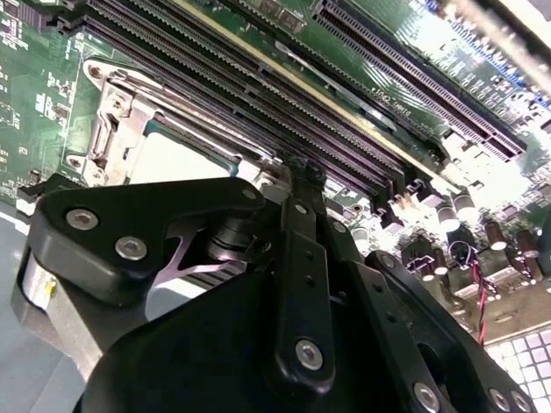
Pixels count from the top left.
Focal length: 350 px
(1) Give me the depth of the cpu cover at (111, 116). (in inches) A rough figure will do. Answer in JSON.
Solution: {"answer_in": 6}
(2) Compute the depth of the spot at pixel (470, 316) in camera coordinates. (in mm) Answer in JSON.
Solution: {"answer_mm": 178}
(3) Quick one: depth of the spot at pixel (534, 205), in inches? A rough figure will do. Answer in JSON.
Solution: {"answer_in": 6}
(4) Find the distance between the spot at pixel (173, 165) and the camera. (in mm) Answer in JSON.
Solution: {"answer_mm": 153}
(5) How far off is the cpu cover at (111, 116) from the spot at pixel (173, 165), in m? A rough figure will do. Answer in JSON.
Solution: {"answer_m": 0.03}
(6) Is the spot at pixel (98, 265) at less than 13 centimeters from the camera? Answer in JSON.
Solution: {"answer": true}
